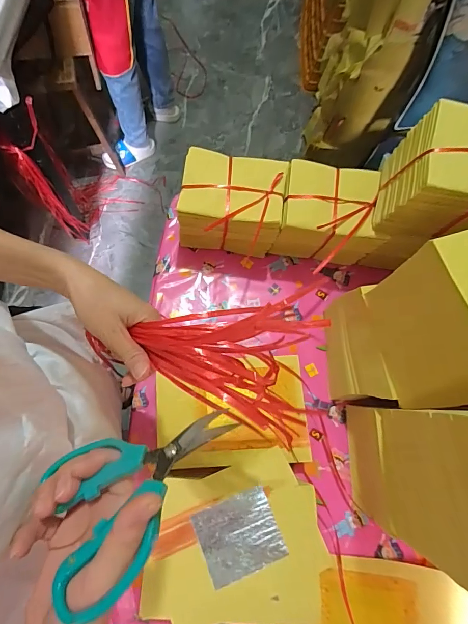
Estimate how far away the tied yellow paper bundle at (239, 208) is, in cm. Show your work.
Edge pixels: (178, 197), (282, 213)
Real span ≈ 18.5 cm
Apparent span = √((282 - 178)² + (213 - 197)²) = 105 px
Focal length ≈ 360 px
Depth = focal length × real span / apparent span = 360 × 18.5 / 105 = 63.4 cm
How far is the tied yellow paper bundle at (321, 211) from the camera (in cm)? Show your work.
Edge pixels: (281, 223), (385, 240)
Real span ≈ 18.2 cm
Apparent span = √((385 - 281)² + (240 - 223)²) = 105 px
Depth = focal length × real span / apparent span = 360 × 18.2 / 105 = 62.4 cm
